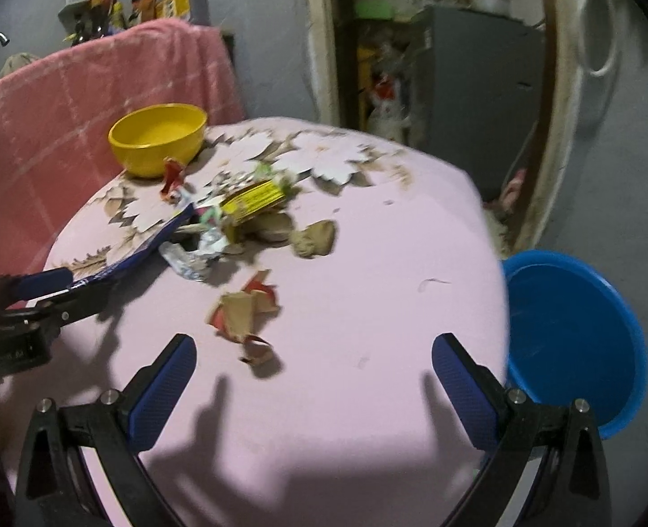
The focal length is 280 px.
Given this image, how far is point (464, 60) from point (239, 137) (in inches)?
36.75

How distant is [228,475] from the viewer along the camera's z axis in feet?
0.310

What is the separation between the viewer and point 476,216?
0.250m

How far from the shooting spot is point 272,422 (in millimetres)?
117

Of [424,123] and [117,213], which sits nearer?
[117,213]

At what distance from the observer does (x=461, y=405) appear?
0.081 meters

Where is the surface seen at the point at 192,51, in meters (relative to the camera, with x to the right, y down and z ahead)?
(-0.260, -0.429, 0.383)

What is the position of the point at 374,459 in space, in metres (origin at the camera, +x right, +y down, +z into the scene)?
(0.025, 0.093, 0.105)

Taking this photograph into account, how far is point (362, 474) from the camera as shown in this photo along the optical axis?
0.100 meters

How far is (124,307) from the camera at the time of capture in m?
0.158

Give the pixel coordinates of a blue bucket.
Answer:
[570,333]

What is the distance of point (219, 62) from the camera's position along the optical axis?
0.475 meters

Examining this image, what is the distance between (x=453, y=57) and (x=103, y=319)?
1166 millimetres

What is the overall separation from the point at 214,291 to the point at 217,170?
0.639 ft

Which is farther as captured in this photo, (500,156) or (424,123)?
(424,123)

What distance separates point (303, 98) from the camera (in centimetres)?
64.3

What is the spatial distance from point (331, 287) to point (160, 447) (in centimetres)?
14.4
